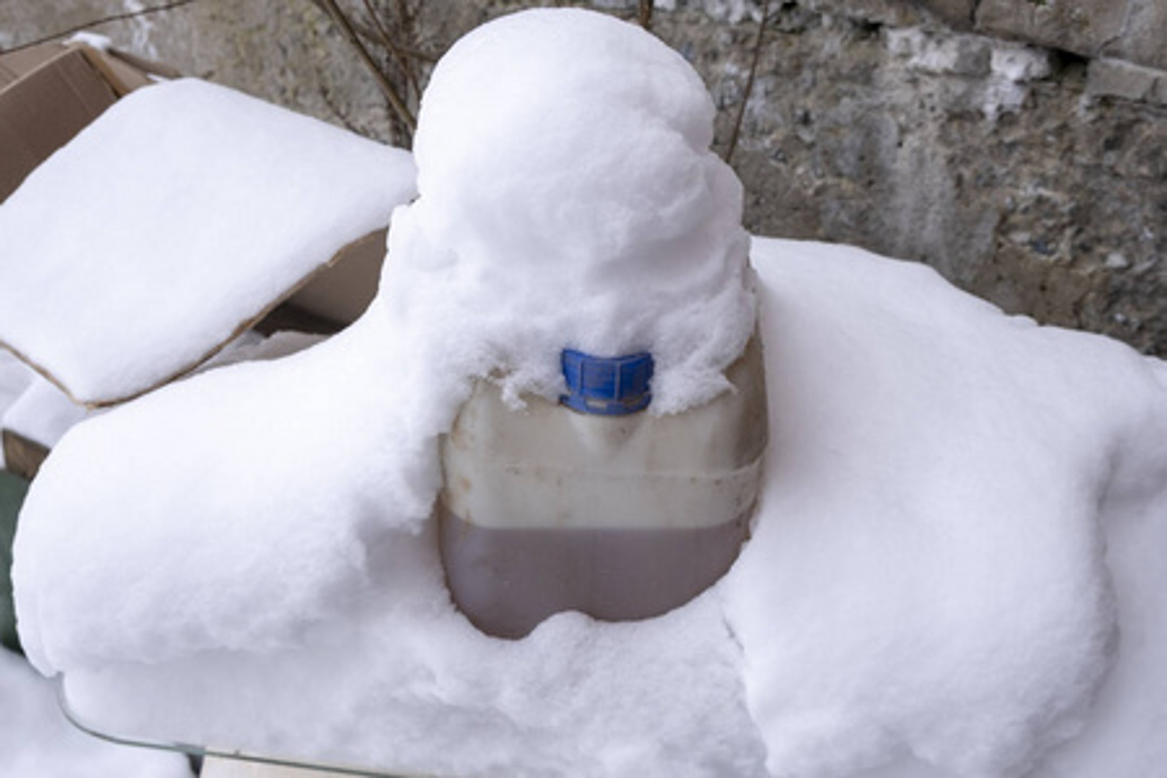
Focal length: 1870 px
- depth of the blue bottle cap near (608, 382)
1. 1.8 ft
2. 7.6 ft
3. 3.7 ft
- 3.
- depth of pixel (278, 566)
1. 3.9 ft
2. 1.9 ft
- 1.
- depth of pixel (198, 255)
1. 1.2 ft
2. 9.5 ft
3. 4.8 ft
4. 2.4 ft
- 3.
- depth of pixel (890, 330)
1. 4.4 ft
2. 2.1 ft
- 1.
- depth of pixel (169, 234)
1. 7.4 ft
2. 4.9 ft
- 2.
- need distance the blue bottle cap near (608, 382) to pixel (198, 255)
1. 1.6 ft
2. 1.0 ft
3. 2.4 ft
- 1.
